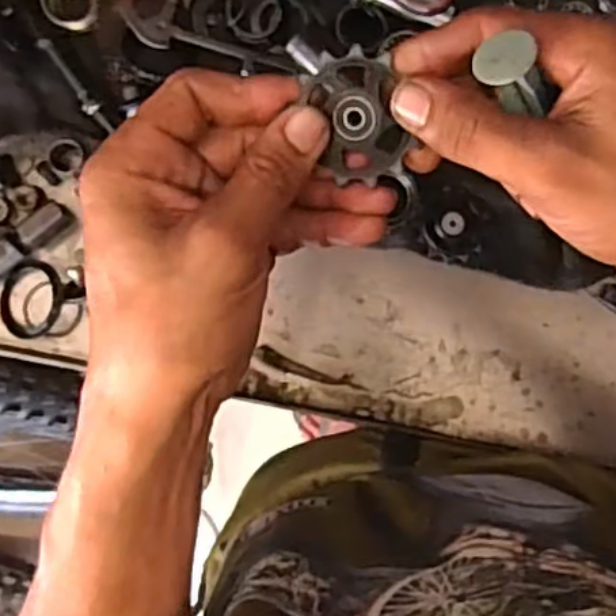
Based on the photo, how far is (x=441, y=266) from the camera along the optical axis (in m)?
0.542

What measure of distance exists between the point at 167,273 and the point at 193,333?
2.2 cm

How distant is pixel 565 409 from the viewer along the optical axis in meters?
0.544

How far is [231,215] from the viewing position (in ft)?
0.955

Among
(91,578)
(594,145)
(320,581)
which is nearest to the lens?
(594,145)

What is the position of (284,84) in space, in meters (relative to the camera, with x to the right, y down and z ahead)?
(-0.007, -0.085, 0.310)

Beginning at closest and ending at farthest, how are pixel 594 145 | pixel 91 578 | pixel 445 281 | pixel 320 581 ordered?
pixel 594 145
pixel 91 578
pixel 320 581
pixel 445 281

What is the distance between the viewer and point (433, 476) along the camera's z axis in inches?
18.30

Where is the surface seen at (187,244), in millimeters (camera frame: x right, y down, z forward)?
(-39, -22, 290)

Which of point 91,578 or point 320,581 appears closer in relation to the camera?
point 91,578

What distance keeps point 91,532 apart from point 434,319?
0.944 ft

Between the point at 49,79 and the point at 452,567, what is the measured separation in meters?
0.393

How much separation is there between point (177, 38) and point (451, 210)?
0.681 ft

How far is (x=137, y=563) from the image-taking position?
339mm

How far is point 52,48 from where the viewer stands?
1.814 feet

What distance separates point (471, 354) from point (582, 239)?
0.275 meters

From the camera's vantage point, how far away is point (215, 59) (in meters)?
0.550

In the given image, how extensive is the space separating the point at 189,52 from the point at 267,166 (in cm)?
28.0

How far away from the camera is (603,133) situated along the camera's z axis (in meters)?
0.259

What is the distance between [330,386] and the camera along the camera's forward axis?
55.1 cm

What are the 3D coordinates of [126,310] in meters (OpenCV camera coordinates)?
(-0.059, 0.000, 0.293)

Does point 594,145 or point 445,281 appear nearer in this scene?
point 594,145
